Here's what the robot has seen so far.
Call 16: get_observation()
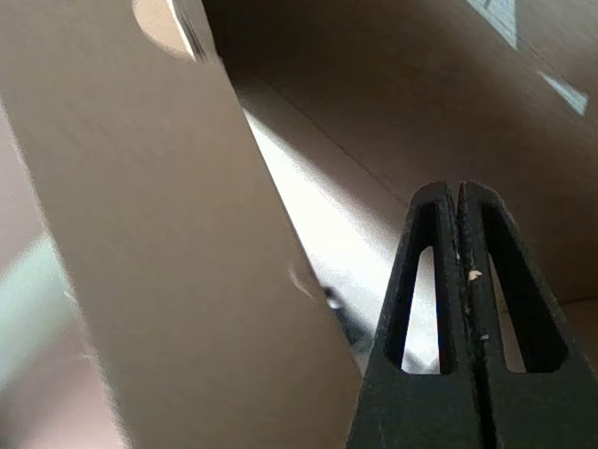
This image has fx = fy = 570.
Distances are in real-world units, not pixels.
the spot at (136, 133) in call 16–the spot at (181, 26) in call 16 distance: 1.2 inches.
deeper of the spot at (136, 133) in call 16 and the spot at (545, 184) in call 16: The spot at (545, 184) in call 16.
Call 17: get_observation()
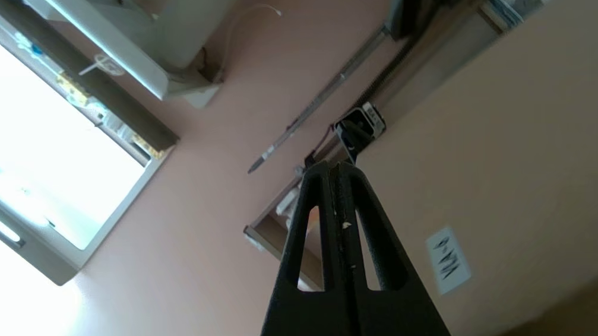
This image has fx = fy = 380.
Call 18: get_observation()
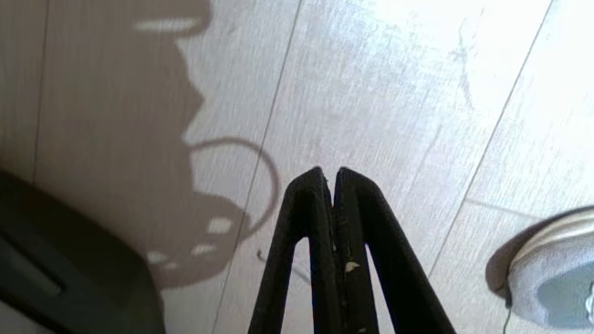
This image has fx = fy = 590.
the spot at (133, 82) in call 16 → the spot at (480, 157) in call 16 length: 5.1 inches.
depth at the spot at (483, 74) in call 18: 22.5 inches.
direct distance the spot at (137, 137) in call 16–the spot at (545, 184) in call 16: 5.2 inches.
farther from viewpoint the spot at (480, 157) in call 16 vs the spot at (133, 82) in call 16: The spot at (480, 157) in call 16.
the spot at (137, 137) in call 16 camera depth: 5.6 inches.
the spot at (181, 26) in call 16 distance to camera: 5.8 inches.
